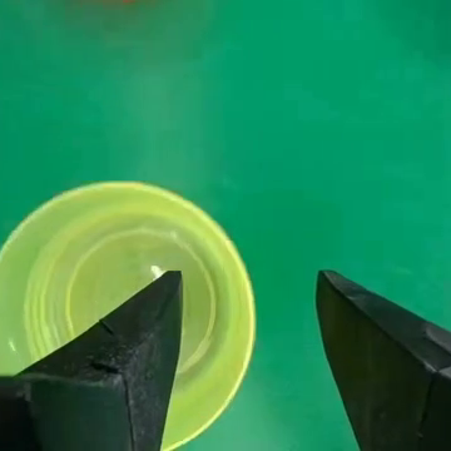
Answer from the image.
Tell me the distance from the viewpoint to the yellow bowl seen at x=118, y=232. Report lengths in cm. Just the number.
20.6
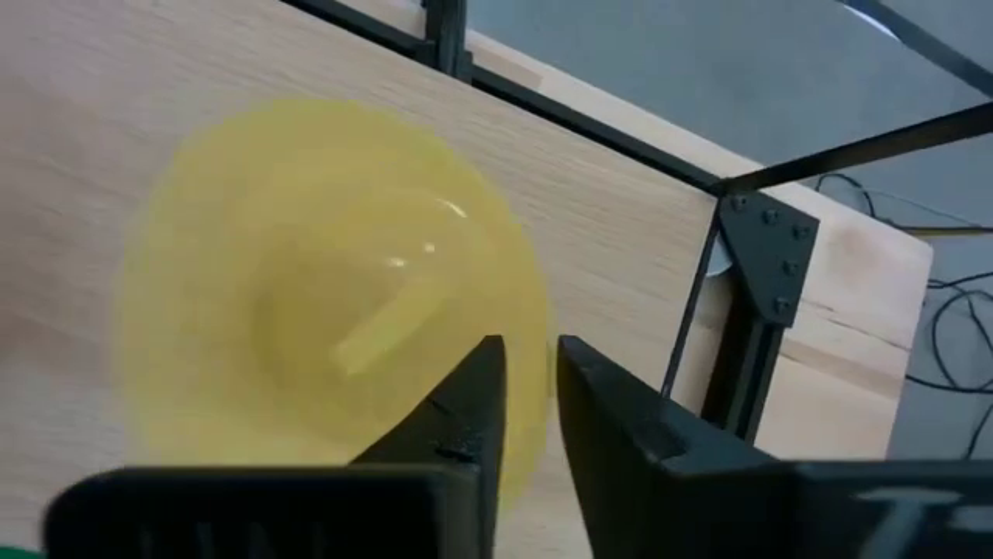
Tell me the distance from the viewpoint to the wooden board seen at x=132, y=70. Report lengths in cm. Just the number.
17.7
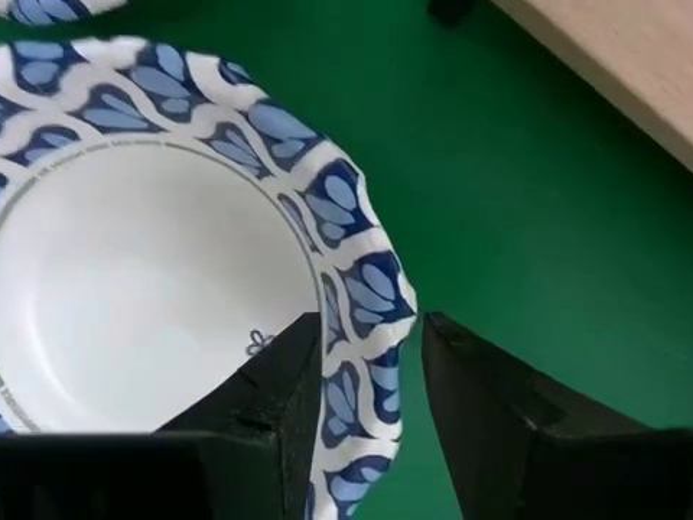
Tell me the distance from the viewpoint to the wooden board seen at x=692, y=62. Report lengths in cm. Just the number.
11.1
